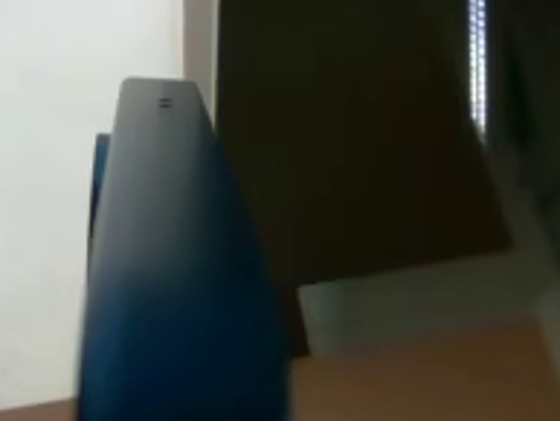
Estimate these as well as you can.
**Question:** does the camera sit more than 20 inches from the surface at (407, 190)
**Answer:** yes

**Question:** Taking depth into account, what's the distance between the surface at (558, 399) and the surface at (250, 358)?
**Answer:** about 42.7 inches

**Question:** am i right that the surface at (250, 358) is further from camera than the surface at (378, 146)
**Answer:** no

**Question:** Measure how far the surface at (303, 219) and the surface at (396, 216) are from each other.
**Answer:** about 4.5 inches

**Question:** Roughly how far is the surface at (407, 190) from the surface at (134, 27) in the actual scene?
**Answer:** about 30.0 inches

